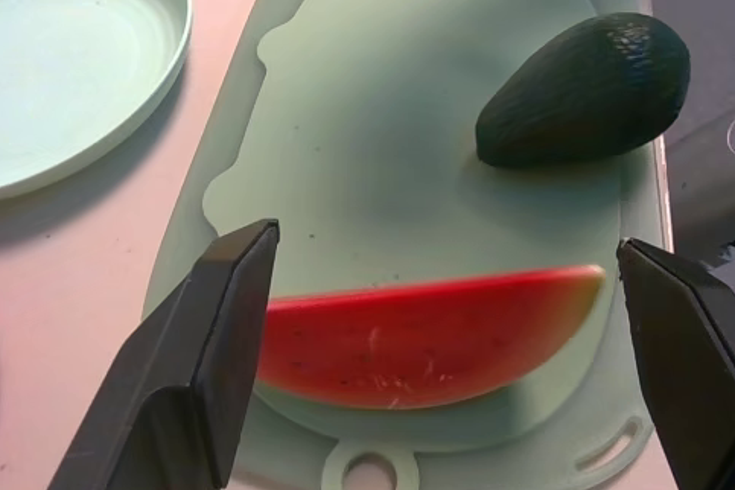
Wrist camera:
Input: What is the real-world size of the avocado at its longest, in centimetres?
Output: 8.4 cm.
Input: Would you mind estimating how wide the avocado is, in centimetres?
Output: 5.7 cm.
